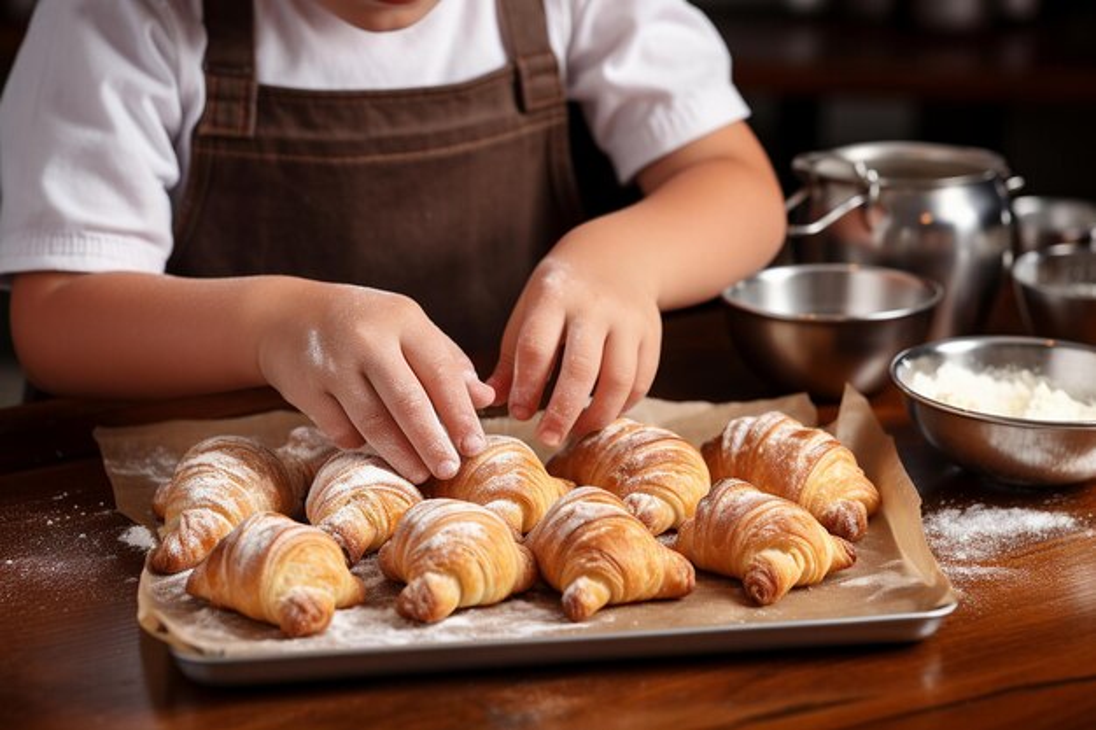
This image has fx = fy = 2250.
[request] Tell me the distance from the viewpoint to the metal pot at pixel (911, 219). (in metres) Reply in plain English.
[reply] Looking through the camera, the metal pot at pixel (911, 219) is about 1.580 m away.
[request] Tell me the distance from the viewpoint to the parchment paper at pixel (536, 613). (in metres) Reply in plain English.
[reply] Looking through the camera, the parchment paper at pixel (536, 613) is about 1.151 m away.
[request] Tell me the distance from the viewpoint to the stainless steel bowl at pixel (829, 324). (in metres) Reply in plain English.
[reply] Looking through the camera, the stainless steel bowl at pixel (829, 324) is about 1.442 m away.
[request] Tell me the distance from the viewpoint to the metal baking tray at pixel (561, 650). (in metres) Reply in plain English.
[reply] Looking through the camera, the metal baking tray at pixel (561, 650) is about 1.101 m away.
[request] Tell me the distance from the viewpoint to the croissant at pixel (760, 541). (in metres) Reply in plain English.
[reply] Looking through the camera, the croissant at pixel (760, 541) is about 1.170 m away.
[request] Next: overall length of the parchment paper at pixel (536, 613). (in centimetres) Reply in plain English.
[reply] The physical length of the parchment paper at pixel (536, 613) comes to roughly 40.7 cm.
